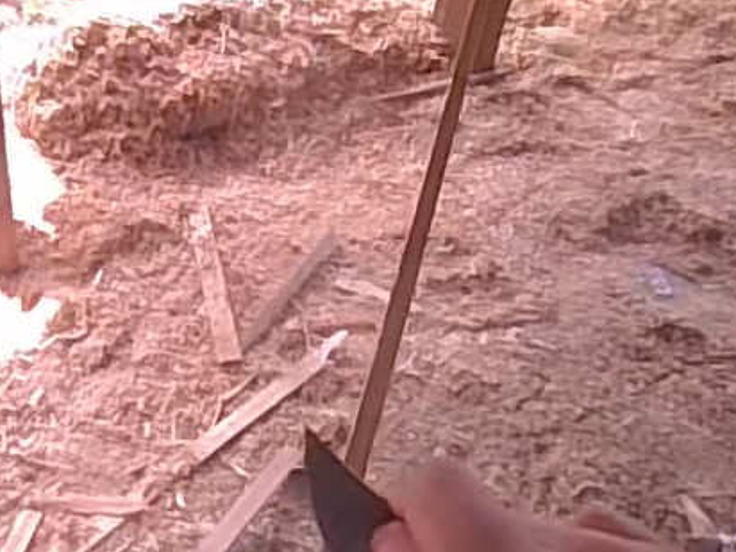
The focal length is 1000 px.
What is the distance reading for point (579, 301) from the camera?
1.290 metres

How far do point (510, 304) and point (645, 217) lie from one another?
30.4 cm

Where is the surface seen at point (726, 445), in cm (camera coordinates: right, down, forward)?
(37.6, 18.1, 112.5)

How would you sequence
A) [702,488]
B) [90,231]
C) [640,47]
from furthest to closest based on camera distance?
[640,47] → [90,231] → [702,488]

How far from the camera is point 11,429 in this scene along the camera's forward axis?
99.7 cm

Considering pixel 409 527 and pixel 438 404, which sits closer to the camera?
pixel 409 527

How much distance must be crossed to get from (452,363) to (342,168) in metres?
0.427

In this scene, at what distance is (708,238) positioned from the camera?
142.9 centimetres

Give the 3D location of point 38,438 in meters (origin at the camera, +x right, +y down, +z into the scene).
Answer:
(-0.338, 0.168, 0.994)

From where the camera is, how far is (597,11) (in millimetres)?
1895

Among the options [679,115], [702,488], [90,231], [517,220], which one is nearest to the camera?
[702,488]

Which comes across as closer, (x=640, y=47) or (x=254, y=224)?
(x=254, y=224)

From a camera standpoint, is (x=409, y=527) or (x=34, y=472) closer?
(x=409, y=527)

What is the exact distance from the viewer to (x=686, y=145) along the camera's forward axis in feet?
5.297

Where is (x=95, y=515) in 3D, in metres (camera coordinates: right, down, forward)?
(-0.262, 0.231, 0.938)

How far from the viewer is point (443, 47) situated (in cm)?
165.8

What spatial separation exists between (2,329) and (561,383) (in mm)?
638

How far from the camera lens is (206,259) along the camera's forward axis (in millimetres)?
1229

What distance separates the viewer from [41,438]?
0.996 meters

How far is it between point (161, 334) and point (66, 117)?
1.149ft

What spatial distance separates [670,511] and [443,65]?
0.850m

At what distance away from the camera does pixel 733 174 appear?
5.100 feet

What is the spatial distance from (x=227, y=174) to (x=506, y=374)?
0.493 metres
